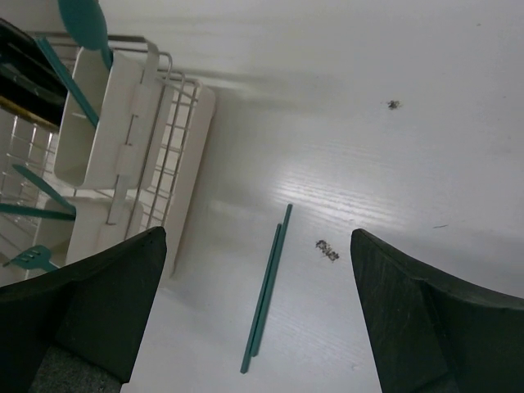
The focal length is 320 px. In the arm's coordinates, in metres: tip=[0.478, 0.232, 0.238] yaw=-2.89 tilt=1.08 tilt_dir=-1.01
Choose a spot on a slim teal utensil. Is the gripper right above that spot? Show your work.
Slim teal utensil: at (35, 257)
Spot straight below the gripper: (364, 235)
Offset right in the picture: about -0.216 m
Offset up in the picture: about -0.019 m
Picture right, in the arm's axes = (cos(yaw), sin(yaw)) = (cos(-2.89), sin(-2.89)) = (-0.969, -0.249)
Picture up, in the arm's axes = (-sin(yaw), cos(yaw)) = (0.249, -0.969)
Move = offset right * picture right + offset up * picture up = -0.216 * (-0.969, -0.249) + (-0.019) * (0.249, -0.969) = (0.205, 0.072) m
Goal = tip + move = (0.478, 0.232) + (0.205, 0.072) = (0.683, 0.304) m
Length of the move = sqrt(0.205^2 + 0.072^2) = 0.217 m
Lined up (within 0.02 m)? 0.217 >= 0.02, so no
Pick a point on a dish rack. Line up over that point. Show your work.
Dish rack: at (157, 110)
Spot straight below the gripper: (364, 235)
Offset right in the picture: about -0.184 m
Offset up in the picture: about 0.130 m
Picture right, in the arm's axes = (cos(yaw), sin(yaw)) = (cos(-2.89), sin(-2.89)) = (-0.969, -0.249)
Picture up, in the arm's axes = (-sin(yaw), cos(yaw)) = (0.249, -0.969)
Move = offset right * picture right + offset up * picture up = -0.184 * (-0.969, -0.249) + 0.130 * (0.249, -0.969) = (0.211, -0.080) m
Goal = tip + move = (0.478, 0.232) + (0.211, -0.080) = (0.689, 0.152) m
Length of the move = sqrt(0.211^2 + (-0.080)^2) = 0.226 m
Already lined up (within 0.02 m)? 0.226 >= 0.02, so no
